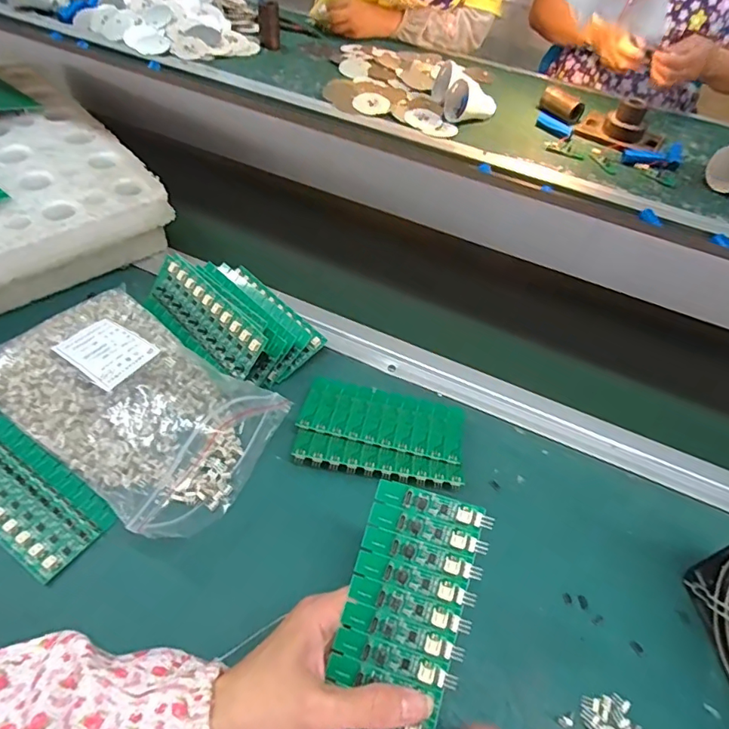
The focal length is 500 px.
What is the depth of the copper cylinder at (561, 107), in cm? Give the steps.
Opposite edges: (541, 95), (581, 116)
True size ≈ 8.0 cm
Size in the image = √((581 - 541)² + (116 - 95)²) = 45 px
Distance from the camera = focal length · true size / size in the image = 500 · 8.0 / 45 = 88.9 cm
